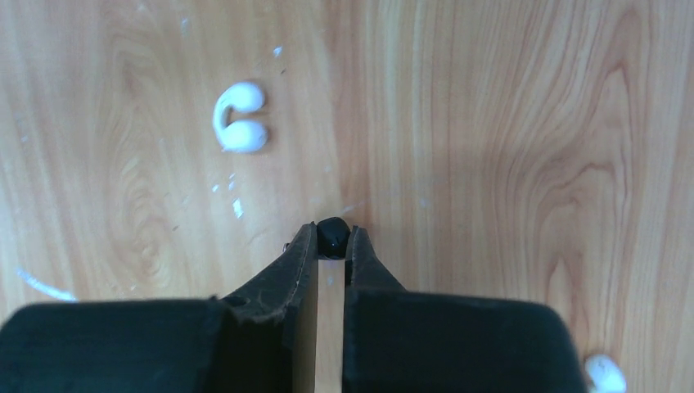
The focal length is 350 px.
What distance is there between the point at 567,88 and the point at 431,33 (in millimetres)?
61

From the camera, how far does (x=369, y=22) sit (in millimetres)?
141

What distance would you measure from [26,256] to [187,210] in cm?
8.5

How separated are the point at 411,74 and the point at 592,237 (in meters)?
0.110

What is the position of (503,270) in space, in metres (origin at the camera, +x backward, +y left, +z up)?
(-0.162, -0.074, -0.035)

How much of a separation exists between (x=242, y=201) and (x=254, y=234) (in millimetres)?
17

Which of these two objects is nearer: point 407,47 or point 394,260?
point 407,47

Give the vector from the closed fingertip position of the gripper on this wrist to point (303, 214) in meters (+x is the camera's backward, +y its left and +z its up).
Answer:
(-0.010, 0.012, 0.009)

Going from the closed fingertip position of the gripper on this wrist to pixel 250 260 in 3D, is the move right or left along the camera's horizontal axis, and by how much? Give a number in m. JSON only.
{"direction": "left", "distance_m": 0.038}

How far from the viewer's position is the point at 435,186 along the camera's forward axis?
0.507ft

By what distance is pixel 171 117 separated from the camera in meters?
0.152

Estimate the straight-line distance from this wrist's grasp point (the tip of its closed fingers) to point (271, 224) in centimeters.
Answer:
3.0

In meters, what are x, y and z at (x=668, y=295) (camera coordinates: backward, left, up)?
(-0.162, -0.151, -0.047)

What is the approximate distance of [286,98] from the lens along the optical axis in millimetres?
148

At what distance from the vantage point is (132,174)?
15.8 centimetres

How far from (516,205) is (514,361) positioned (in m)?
0.140

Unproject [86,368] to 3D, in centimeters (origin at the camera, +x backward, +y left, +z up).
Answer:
(-3.1, 2.3, -1.6)

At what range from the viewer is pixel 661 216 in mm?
154

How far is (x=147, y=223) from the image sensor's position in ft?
0.534

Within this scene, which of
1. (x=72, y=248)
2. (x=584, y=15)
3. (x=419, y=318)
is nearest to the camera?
(x=419, y=318)

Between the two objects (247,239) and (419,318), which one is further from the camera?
(247,239)

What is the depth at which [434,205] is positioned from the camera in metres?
0.156

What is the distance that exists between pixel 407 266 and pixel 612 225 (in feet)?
0.306

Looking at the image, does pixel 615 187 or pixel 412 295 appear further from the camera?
pixel 615 187

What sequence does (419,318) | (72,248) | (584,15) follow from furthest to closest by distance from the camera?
1. (72,248)
2. (584,15)
3. (419,318)

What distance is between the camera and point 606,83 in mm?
143

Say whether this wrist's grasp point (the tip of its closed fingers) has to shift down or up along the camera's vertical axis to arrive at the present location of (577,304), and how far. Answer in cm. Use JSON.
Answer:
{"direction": "down", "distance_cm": 3.4}
